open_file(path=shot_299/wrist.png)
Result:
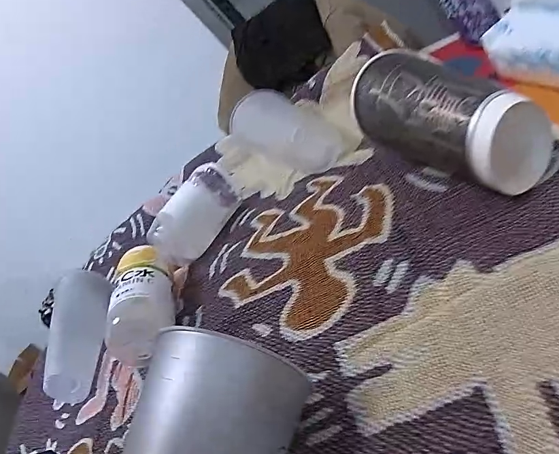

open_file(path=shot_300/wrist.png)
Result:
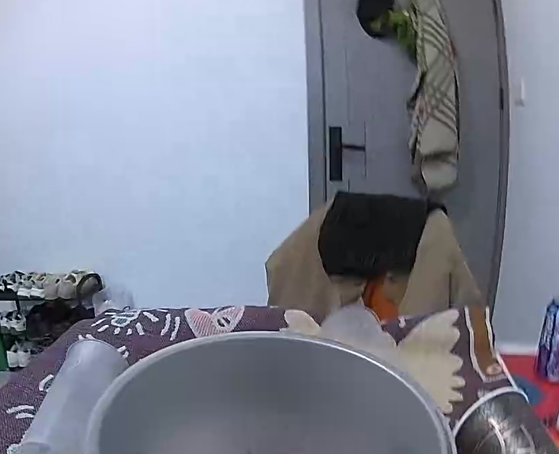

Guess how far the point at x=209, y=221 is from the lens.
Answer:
1.877 metres
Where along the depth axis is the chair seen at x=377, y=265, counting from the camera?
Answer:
1.046 metres
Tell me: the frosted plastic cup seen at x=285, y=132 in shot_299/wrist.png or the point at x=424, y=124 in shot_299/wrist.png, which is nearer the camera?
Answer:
the point at x=424, y=124 in shot_299/wrist.png
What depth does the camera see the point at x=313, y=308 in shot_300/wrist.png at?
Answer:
1.140 metres
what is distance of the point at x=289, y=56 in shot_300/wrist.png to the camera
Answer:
1.726 metres
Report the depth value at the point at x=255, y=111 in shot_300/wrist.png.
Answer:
1.779 metres
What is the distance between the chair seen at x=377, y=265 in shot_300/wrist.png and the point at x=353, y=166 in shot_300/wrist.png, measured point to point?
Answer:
0.818 metres
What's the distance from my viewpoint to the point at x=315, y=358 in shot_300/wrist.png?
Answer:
0.122 metres
